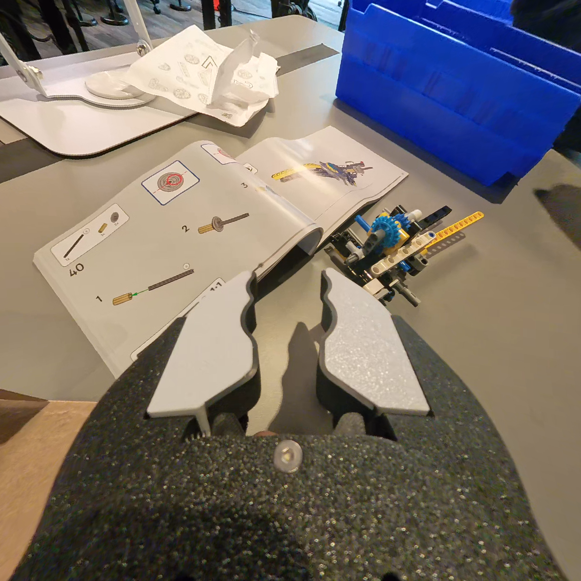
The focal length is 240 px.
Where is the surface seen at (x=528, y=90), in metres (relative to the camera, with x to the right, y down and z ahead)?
(0.232, -0.194, 0.237)

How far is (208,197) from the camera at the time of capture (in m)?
0.181

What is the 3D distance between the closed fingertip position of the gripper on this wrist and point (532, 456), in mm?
195

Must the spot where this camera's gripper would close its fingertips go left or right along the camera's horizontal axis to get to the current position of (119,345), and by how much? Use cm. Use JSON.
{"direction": "left", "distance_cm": 10.3}

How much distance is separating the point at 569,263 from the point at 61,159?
0.519m

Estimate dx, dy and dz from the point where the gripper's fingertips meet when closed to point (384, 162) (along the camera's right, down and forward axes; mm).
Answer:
(119, -151, 161)

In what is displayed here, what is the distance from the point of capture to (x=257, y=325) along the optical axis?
173mm

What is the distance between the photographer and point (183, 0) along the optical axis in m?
3.032

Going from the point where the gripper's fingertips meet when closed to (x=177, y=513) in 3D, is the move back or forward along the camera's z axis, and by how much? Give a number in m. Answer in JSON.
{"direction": "back", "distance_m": 0.102}

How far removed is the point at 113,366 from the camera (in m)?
0.144

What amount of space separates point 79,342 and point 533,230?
0.444m

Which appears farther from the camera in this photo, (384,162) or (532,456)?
(384,162)

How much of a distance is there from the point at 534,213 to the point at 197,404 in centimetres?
42.3

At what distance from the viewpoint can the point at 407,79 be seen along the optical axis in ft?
0.989

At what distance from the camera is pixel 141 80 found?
276 millimetres

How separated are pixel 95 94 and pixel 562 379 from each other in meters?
0.517

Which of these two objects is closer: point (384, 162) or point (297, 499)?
point (297, 499)

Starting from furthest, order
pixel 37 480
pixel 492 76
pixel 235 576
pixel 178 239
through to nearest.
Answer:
pixel 492 76, pixel 178 239, pixel 37 480, pixel 235 576

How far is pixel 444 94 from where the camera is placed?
0.285m

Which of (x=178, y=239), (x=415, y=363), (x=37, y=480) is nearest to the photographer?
(x=415, y=363)

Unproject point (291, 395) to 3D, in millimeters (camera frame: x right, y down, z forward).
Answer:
(1, 66, 153)

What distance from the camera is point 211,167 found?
0.191 m

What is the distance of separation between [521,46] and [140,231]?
1.860 ft

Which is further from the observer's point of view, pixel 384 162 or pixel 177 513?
pixel 384 162

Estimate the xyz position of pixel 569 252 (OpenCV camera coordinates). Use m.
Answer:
(0.310, -0.042, 0.271)

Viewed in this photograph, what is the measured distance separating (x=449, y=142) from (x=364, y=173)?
5.11 inches

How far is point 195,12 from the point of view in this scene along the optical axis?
9.508ft
